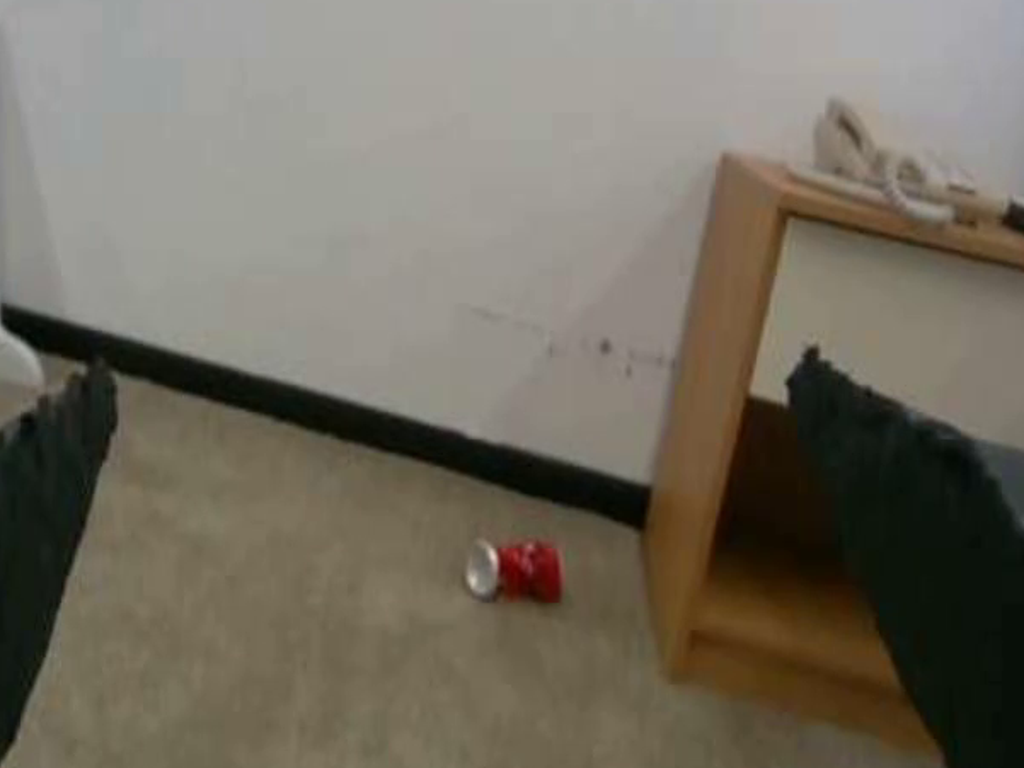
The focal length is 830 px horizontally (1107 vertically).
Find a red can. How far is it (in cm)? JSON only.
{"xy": [517, 571], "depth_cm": 104.3}
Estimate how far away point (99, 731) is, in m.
0.77
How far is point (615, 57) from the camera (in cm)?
111.4
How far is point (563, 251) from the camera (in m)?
1.19
